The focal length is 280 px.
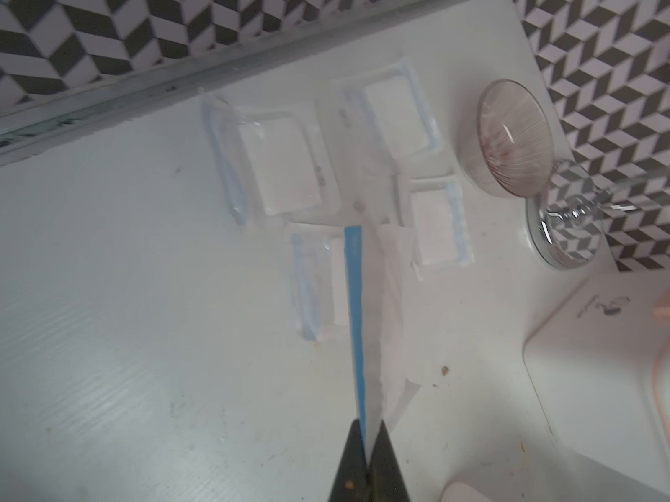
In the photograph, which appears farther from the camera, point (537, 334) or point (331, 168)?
point (537, 334)

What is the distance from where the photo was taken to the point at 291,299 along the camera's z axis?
256 mm

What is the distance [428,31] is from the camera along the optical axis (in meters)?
0.370

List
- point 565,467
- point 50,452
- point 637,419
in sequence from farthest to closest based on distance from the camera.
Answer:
point 565,467
point 637,419
point 50,452

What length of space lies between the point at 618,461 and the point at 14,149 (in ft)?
1.910

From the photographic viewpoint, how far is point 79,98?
23.7 cm

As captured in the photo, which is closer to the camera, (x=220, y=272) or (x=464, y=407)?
(x=220, y=272)

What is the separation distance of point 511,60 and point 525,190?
0.777ft

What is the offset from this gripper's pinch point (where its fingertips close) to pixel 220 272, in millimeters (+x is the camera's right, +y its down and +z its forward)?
(-100, -37, 147)

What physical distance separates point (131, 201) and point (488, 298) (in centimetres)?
38.3

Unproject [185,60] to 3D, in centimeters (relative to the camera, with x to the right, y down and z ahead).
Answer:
(-13.4, -16.1, 27.1)

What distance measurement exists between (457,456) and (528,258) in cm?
26.3

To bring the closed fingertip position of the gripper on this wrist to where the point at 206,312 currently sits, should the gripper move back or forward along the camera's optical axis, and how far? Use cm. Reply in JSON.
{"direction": "forward", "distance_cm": 14.0}

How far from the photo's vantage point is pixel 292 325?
0.831 ft

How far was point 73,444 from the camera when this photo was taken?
0.195 meters

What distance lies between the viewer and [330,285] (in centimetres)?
27.0

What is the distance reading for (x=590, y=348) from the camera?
0.283 meters

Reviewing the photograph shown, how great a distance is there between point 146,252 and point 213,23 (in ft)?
0.642

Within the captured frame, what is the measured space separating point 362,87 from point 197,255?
242mm

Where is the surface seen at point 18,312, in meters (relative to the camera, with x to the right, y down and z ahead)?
(-0.210, 0.039, 0.196)

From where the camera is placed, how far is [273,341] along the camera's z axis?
0.808 feet

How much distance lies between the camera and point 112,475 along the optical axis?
19.9cm

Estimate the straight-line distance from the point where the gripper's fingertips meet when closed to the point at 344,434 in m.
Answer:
0.196

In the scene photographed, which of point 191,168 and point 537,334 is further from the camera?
point 537,334

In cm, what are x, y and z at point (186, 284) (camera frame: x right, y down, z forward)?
(-11.8, 2.6, 23.0)

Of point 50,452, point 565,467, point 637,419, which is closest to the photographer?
point 50,452

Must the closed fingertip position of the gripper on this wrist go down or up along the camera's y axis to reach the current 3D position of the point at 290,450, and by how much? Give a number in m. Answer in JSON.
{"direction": "down", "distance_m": 0.108}
